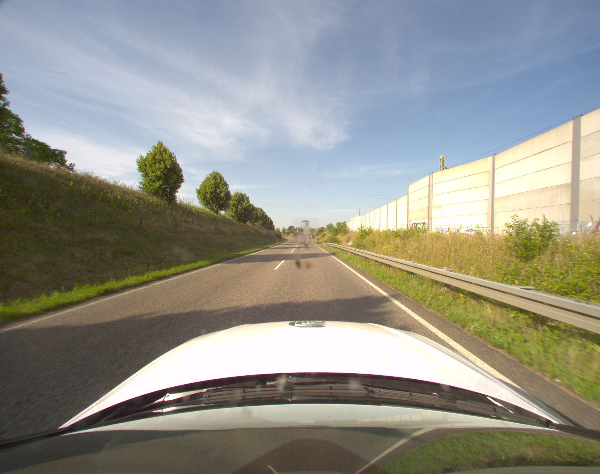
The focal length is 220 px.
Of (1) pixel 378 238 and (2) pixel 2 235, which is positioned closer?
(2) pixel 2 235

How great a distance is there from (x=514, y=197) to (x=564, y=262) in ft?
35.9

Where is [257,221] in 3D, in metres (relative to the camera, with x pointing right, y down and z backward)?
(-14.13, -4.40, -68.55)

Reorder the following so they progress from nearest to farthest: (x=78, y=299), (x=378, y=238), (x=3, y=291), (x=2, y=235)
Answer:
(x=78, y=299) → (x=3, y=291) → (x=2, y=235) → (x=378, y=238)

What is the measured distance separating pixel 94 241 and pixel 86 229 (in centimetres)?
119

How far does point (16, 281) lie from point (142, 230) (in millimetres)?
9107

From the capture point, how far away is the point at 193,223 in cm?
2413

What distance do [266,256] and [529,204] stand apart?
1728cm

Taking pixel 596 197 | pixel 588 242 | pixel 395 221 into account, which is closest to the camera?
pixel 588 242

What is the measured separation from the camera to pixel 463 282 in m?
4.69

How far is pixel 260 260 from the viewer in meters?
14.5

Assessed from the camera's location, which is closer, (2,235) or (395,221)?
(2,235)

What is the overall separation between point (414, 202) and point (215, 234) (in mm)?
22762

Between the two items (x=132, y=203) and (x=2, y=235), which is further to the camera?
(x=132, y=203)

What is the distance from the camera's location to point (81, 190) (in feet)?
45.7

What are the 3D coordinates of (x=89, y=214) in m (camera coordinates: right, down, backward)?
(-11.76, -1.16, -12.29)

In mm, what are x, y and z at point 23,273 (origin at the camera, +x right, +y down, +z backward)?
(-9008, 1194, -7216)

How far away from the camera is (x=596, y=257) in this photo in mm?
5470

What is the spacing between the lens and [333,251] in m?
22.0

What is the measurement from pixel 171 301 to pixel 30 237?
829 centimetres

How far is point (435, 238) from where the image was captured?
1349cm

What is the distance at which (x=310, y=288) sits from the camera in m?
6.50

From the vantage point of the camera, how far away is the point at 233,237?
31.8 metres
